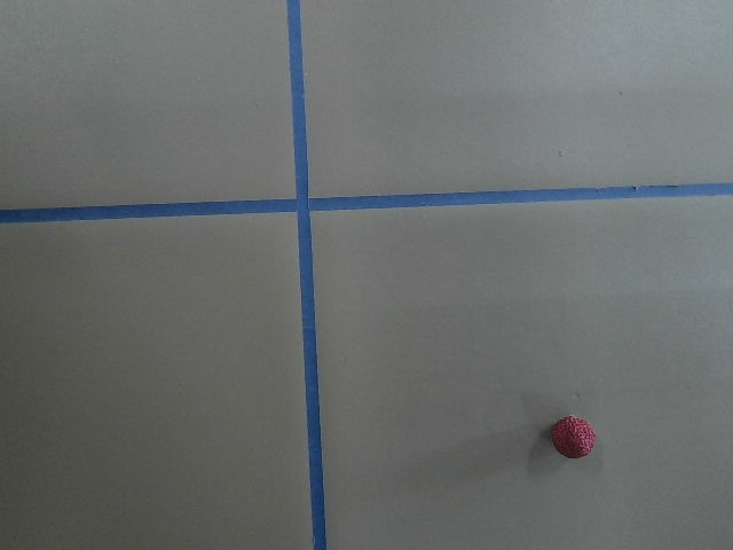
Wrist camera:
<question>I need to know: is point column 245, row 490 over 0.8 m from the camera? (Y/N)</question>
<answer>N</answer>
<question>I need to know: is point column 439, row 92 over 0.2 m from the camera? (Y/N)</question>
<answer>Y</answer>
<question>I need to know: is point column 125, row 395 over 0.6 m from the camera? (Y/N)</question>
<answer>N</answer>
